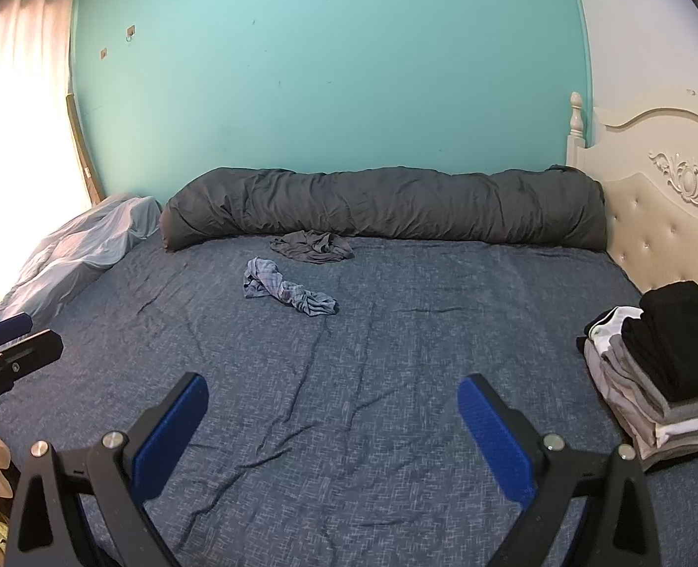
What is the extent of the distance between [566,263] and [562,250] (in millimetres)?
81

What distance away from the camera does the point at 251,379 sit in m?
0.567

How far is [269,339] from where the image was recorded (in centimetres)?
66.4

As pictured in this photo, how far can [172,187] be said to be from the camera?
4.790 feet

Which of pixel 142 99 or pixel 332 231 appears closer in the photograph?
pixel 332 231

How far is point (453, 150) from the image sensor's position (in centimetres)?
113.6

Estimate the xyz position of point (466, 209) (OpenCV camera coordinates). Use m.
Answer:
(0.391, -0.245, 0.942)

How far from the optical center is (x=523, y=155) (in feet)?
3.500

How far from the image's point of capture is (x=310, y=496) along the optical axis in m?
0.377

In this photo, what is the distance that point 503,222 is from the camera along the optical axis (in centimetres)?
90.1

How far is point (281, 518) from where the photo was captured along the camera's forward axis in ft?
1.123

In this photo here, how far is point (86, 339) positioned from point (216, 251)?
56.7 centimetres

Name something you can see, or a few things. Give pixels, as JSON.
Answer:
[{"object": "headboard", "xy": [666, 227]}]

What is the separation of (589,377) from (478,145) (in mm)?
991

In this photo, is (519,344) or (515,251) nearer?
(519,344)

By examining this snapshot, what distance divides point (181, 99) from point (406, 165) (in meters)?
1.161

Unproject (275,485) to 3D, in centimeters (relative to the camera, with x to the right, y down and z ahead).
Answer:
(-11.1, 31.6, 39.3)

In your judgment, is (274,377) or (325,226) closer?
(274,377)
